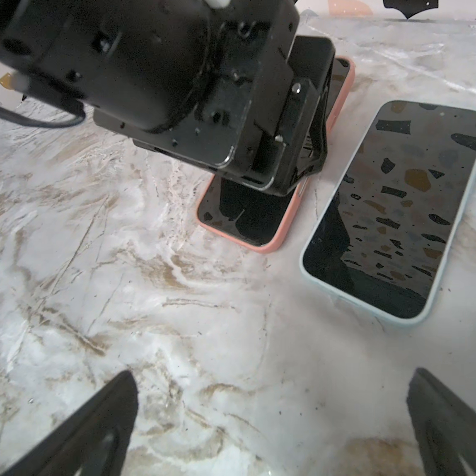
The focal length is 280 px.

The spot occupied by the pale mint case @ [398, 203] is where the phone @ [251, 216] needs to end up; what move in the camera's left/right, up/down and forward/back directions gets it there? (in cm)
Right by 9 cm, up by 1 cm and back by 3 cm.
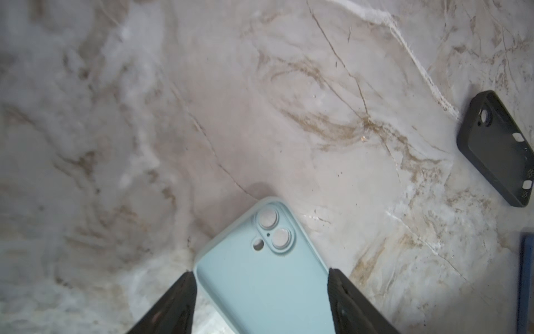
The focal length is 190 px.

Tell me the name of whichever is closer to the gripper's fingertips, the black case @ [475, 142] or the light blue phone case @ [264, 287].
The light blue phone case.
